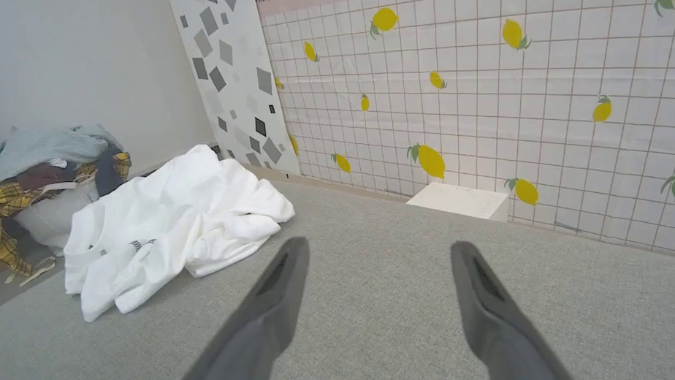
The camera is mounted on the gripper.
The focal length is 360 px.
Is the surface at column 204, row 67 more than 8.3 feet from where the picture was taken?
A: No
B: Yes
A
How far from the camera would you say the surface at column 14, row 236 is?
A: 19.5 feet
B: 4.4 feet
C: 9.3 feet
B
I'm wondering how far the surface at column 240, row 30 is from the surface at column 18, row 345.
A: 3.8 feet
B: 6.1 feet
A
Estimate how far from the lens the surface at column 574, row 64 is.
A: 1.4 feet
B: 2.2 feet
B
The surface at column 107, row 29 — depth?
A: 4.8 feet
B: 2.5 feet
A
